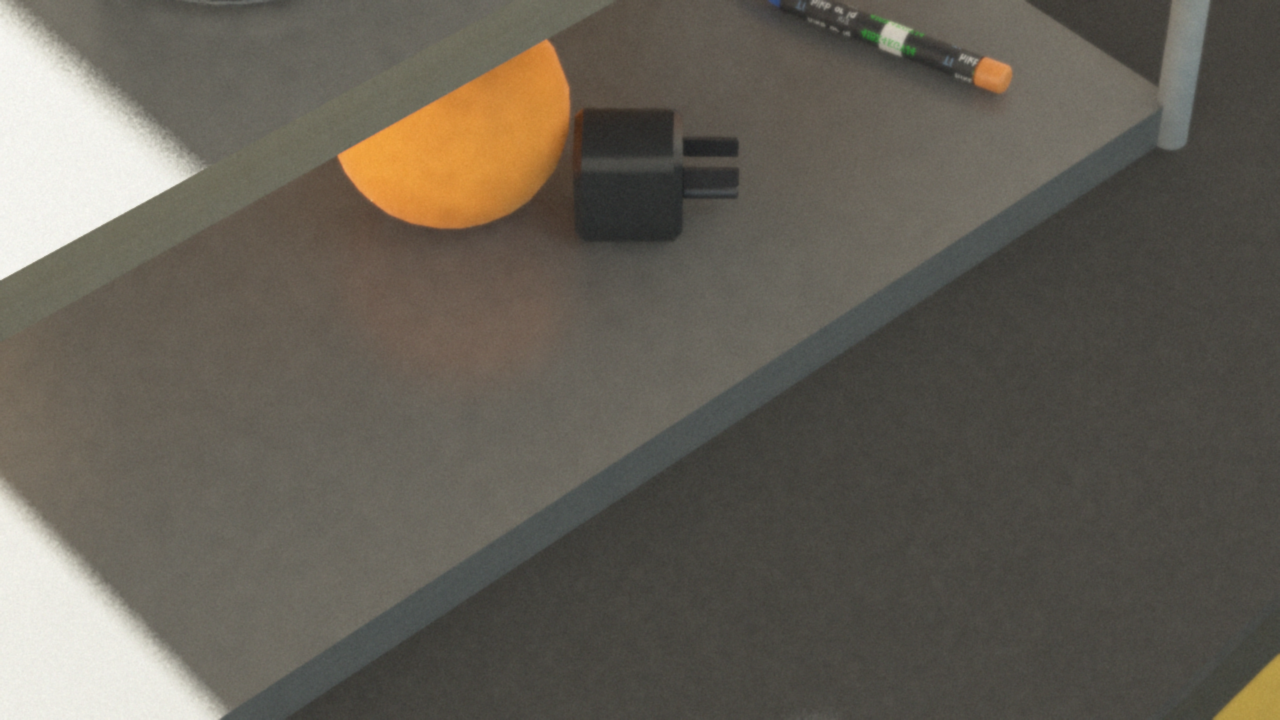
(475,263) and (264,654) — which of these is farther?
(475,263)

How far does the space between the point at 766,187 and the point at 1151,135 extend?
0.122 metres

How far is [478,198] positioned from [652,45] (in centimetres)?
11.3

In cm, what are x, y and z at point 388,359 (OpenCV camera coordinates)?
(-6.9, 0.0, 80.6)

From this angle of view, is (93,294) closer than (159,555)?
No

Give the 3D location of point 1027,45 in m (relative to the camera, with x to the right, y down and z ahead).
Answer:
(0.119, -0.096, 0.897)

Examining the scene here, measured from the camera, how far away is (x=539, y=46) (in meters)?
0.817

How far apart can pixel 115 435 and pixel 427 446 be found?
84mm

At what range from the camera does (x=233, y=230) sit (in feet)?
2.765

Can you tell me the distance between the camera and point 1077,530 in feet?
2.563

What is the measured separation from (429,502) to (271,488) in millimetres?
42

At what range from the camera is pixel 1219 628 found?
757mm

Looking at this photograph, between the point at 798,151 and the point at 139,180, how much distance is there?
0.300 m

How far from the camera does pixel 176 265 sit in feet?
2.732

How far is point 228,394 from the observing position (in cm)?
79.7

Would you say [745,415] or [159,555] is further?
[745,415]

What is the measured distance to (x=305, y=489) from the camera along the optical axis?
2.536 ft

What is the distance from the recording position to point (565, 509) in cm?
77.5

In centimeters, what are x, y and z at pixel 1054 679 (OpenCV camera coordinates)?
(10.6, 8.1, 74.6)

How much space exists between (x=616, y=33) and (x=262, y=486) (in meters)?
0.208

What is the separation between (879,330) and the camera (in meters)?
0.834
